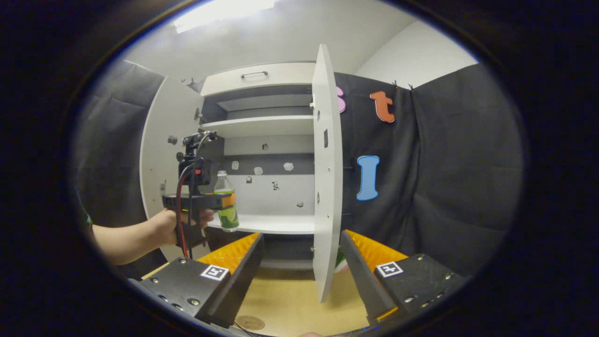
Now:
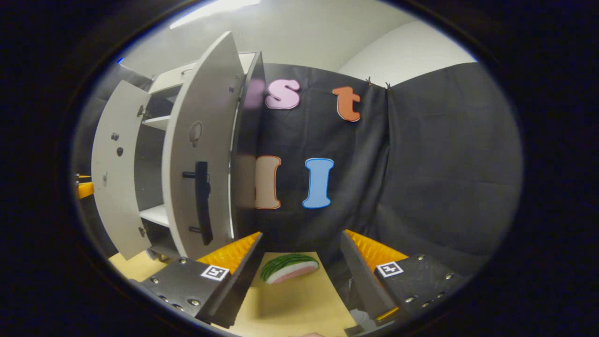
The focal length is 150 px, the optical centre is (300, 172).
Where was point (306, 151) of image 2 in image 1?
[357, 150]
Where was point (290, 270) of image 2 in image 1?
hidden
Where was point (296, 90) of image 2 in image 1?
[341, 96]
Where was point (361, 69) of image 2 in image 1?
[379, 71]
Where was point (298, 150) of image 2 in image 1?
[350, 150]
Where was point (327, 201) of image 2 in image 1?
[375, 193]
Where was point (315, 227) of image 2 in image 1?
[365, 217]
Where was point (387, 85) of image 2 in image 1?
[410, 87]
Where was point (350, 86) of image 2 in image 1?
[383, 91]
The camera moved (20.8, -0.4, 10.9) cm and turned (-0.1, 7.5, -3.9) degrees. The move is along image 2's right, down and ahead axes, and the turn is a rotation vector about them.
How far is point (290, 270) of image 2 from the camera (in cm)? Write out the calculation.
Match in image 1: hidden, so can't triangulate
Estimated depth ≈ 54.5 cm
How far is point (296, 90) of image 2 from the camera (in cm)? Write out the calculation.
Match in image 1: (341, 96)
Lens distortion: too large to triangulate
Estimated depth ≈ 74.8 cm
